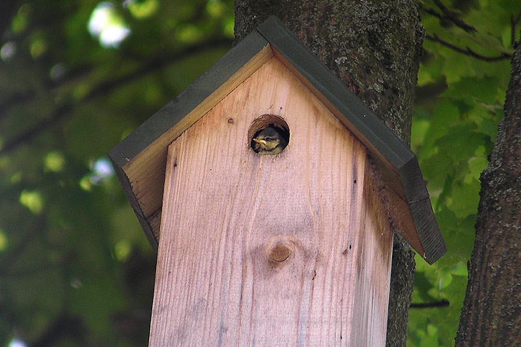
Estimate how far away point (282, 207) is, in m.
4.211
